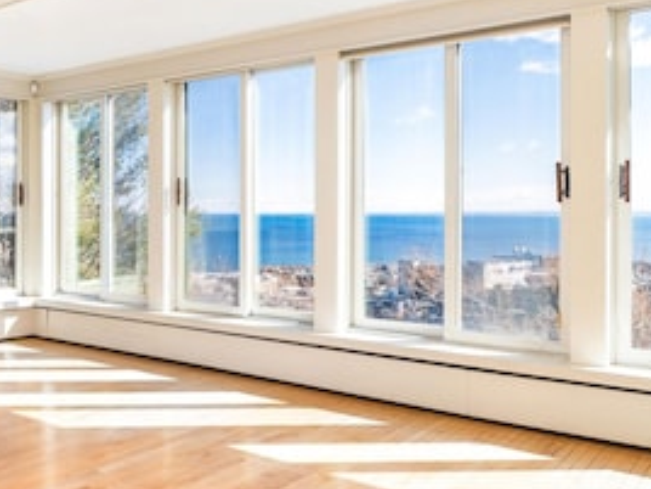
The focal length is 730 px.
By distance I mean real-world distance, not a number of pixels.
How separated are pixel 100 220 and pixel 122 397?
2.58 metres

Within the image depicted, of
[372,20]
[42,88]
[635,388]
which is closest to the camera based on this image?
[635,388]

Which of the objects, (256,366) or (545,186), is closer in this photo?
(545,186)

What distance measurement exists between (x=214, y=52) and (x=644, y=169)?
3251 mm

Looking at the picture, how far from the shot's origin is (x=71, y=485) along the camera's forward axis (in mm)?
3355

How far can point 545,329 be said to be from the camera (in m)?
4.84

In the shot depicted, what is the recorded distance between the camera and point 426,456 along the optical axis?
4.07 meters

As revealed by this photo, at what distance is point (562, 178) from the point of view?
4588mm

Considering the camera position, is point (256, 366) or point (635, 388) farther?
point (256, 366)

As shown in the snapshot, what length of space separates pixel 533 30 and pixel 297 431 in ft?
9.25

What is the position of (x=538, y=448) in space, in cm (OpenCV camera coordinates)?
(111, 110, 428)

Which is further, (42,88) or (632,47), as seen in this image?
(42,88)

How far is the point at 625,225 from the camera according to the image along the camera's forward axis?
449 centimetres

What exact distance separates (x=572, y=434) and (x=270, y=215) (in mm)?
2674

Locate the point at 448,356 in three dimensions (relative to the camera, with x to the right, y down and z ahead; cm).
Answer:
(73, 69, 484)

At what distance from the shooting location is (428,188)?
5208 mm

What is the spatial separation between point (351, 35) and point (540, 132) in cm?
146

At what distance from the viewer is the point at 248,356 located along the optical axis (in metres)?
5.78

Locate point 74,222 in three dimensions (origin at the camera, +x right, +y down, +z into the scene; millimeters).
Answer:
(-2585, -223, 7179)

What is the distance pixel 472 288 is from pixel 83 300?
153 inches

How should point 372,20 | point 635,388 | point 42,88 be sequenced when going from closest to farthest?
1. point 635,388
2. point 372,20
3. point 42,88

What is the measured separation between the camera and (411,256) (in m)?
5.33

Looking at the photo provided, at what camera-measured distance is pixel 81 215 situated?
23.4 feet
